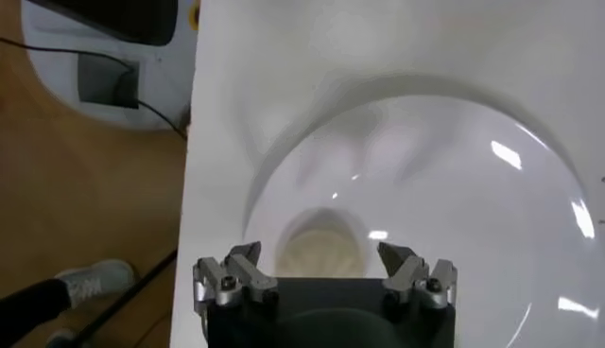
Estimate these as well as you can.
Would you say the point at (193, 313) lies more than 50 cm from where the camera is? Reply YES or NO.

NO.

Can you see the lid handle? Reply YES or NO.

NO.

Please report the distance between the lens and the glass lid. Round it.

I can't find the glass lid in this picture.

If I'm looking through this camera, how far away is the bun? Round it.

28 cm.

